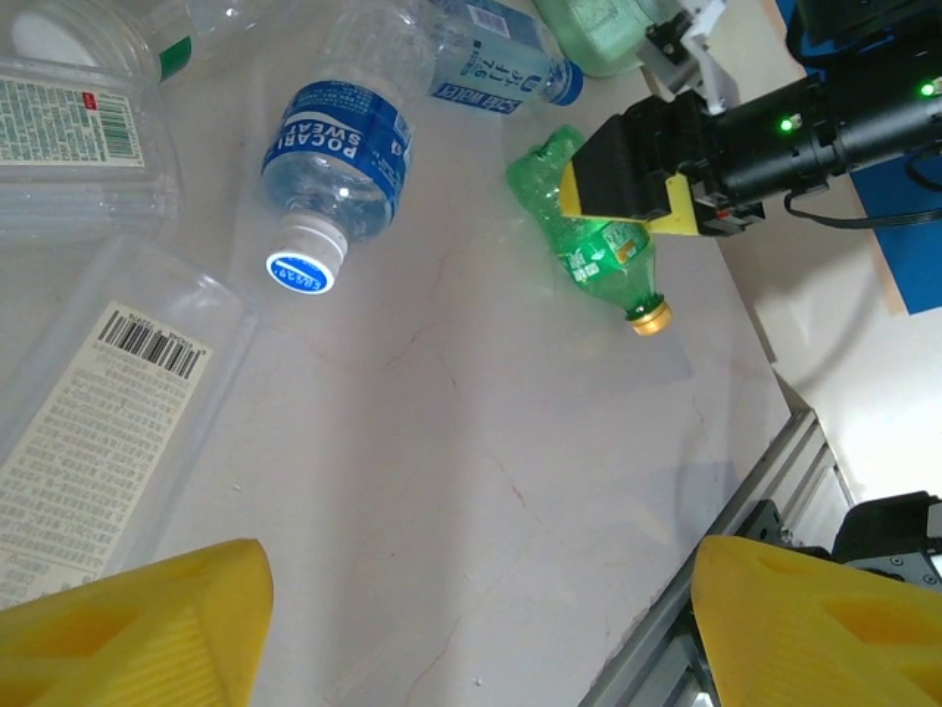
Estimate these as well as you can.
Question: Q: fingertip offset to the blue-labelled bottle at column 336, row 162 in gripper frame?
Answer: Left 60 millimetres / up 39 millimetres / forward 185 millimetres.

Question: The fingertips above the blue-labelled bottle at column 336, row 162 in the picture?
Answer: No.

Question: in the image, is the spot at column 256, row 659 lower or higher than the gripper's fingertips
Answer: Lower.

